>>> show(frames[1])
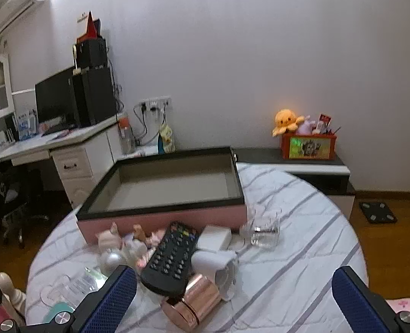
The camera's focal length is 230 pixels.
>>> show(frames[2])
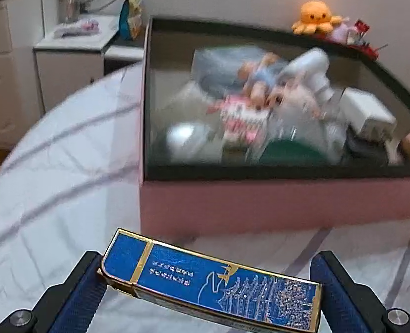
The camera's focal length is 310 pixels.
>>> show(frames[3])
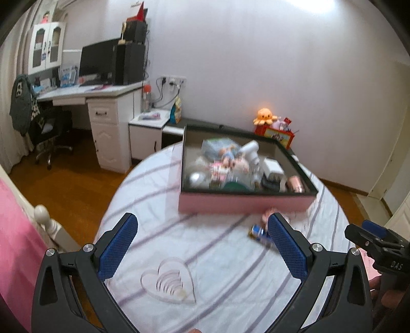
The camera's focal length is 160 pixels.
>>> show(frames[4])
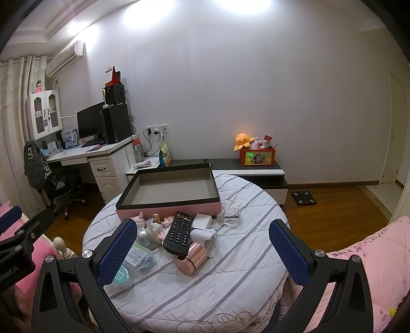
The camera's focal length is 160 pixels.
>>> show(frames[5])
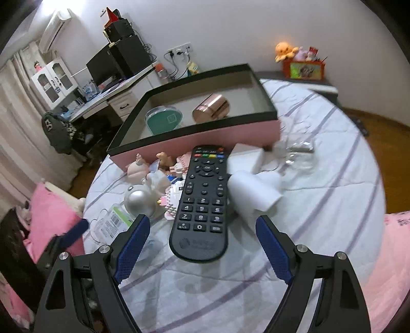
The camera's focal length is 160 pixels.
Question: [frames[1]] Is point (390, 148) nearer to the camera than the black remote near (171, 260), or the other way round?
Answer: The black remote near (171, 260).

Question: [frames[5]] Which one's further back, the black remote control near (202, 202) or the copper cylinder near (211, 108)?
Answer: The copper cylinder.

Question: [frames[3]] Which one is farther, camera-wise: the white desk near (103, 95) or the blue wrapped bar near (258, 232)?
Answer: The white desk.

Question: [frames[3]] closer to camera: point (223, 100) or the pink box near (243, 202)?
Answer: The pink box near (243, 202).

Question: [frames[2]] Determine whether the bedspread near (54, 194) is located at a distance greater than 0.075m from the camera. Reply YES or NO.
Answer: YES.

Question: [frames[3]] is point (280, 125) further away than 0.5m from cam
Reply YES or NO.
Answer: YES.

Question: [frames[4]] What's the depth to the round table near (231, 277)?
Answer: 0.24m.

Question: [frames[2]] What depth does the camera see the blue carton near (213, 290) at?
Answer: 0.10m.

